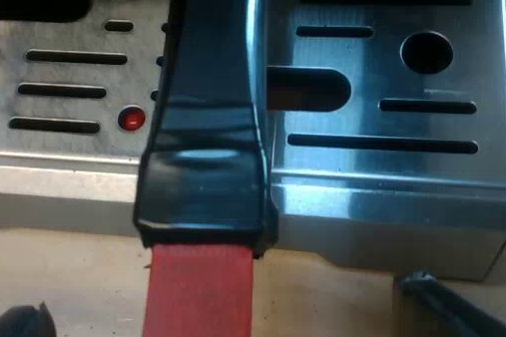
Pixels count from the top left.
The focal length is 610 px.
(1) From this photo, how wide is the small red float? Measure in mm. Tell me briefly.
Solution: 11 mm wide.
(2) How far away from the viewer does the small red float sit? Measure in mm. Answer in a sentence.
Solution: The depth is 240 mm.
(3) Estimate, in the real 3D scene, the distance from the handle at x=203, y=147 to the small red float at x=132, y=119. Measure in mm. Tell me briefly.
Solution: Roughly 128 mm.
